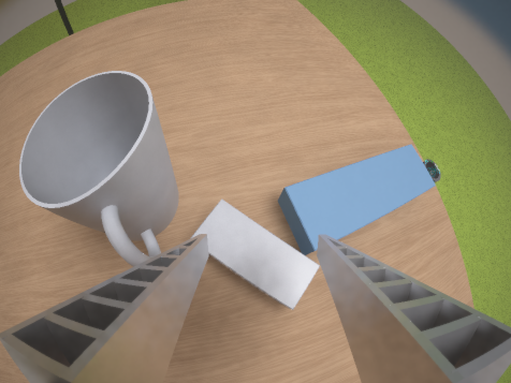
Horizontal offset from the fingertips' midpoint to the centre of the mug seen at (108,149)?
0.120 metres
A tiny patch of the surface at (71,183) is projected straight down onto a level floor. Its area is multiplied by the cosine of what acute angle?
86 deg
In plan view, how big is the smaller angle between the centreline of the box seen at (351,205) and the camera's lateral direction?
23 deg
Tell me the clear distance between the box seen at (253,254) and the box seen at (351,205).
0.005 metres
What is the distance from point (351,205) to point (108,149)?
0.221 metres
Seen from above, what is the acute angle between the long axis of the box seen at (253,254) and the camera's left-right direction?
34 deg
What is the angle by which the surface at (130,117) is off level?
86 deg
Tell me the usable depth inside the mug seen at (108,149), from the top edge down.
0.112 metres
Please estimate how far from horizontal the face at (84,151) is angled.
86 deg
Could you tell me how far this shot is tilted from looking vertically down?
24 deg
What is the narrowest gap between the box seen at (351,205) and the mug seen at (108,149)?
0.090 metres
